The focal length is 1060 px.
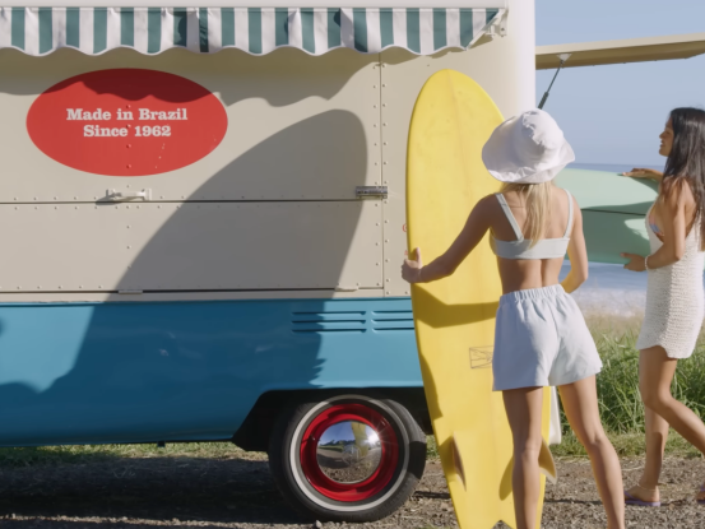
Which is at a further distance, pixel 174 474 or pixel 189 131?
pixel 174 474

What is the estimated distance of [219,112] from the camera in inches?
195

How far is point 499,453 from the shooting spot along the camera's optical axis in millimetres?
4771

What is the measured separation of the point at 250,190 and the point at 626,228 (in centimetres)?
737

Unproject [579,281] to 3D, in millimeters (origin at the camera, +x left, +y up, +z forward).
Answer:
(-988, -73, 4553)

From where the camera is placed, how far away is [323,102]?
16.3 feet

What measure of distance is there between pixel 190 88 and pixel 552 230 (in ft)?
6.12

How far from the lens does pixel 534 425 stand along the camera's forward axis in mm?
4180

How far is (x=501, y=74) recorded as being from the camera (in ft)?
16.6

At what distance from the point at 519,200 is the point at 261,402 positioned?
1756 millimetres

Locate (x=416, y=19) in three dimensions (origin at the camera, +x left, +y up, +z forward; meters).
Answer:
(-0.29, 1.13, 4.85)

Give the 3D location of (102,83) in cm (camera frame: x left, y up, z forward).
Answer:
(115, 84, 495)

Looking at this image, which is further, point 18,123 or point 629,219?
point 629,219

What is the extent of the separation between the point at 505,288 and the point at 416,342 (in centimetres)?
76

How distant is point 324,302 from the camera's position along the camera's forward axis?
4.98m

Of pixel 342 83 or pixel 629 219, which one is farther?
pixel 629 219

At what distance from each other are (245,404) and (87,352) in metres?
0.76

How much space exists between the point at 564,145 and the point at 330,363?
1547mm

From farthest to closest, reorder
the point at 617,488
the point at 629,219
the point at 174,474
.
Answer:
the point at 629,219
the point at 174,474
the point at 617,488

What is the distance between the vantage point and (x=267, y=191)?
4953mm

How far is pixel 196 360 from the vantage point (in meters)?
4.96

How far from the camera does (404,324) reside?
5008 mm

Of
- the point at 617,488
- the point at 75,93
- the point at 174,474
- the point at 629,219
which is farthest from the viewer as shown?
the point at 629,219
